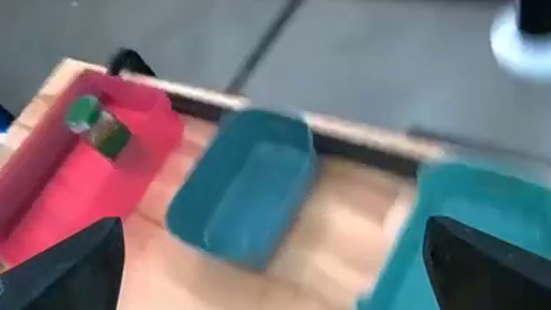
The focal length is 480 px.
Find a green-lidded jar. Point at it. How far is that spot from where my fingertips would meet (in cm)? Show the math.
Where the fingertips would meet: at (286, 243), depth ~ 10.9 cm
Green-lidded jar: at (94, 125), depth ~ 52.9 cm
Ahead = object depth - fingertip depth = 52.9 - 10.9 = 42.0 cm
Right of the fingertips ~ -17.3 cm
Down from the fingertips ~ -5.9 cm
Total distance = sqrt(ahead**2 + right**2 + down**2) = sqrt(42.0**2 + (-17.3)**2 + (-5.9)**2) = 45.8 cm
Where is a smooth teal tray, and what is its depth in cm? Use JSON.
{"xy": [513, 208], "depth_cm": 36.3}
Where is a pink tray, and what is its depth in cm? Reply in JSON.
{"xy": [59, 187], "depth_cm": 64.4}
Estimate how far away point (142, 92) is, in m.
0.59
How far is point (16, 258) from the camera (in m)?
0.56
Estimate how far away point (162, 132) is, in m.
0.56
